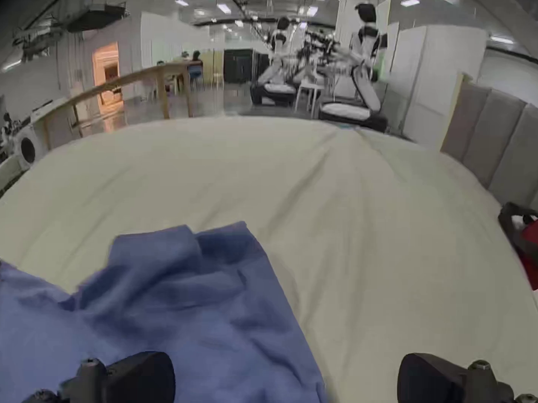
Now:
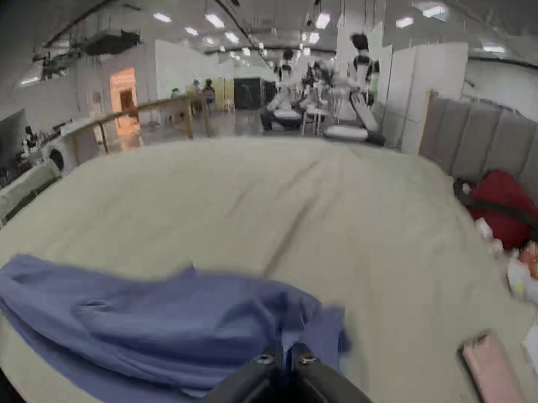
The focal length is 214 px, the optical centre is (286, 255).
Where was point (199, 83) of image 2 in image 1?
[188, 55]
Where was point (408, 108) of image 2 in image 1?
[414, 90]
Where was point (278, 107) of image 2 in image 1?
[270, 81]
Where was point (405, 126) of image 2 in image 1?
[409, 109]
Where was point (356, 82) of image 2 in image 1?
[361, 55]
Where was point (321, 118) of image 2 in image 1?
[317, 93]
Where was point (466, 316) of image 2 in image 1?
out of view
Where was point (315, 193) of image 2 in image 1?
[321, 253]
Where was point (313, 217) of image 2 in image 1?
[318, 339]
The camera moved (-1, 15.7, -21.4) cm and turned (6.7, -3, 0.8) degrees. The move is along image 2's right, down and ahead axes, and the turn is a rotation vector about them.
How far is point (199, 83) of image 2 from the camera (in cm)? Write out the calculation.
Same point in image 1: (188, 55)
Lens distortion: too large to triangulate
Depth by eye ≈ 496.7 cm
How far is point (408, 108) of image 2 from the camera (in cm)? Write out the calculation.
Same point in image 1: (414, 90)
Lens distortion: too large to triangulate
Depth by eye ≈ 229.1 cm
